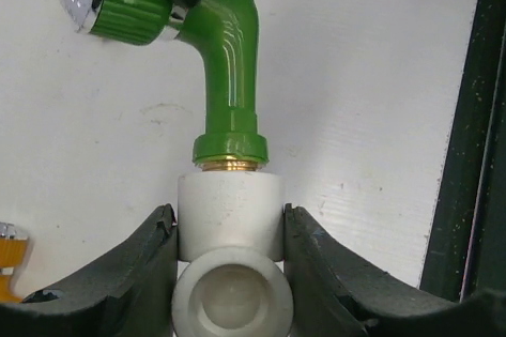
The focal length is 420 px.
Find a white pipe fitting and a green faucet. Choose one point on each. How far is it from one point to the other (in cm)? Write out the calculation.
White pipe fitting: pixel (232, 301), depth ≈ 12.0 cm
Green faucet: pixel (133, 12), depth ≈ 12.6 cm
Gap across the image ≈ 9.0 cm
Depth gap = 12.6 − 12.0 = 0.6 cm
Total distance = √(gap across the image² + depth gap²) = √(9.0² + 0.6²) = 9.0 cm
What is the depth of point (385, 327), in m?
0.046
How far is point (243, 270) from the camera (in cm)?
12.1
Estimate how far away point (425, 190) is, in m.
0.316
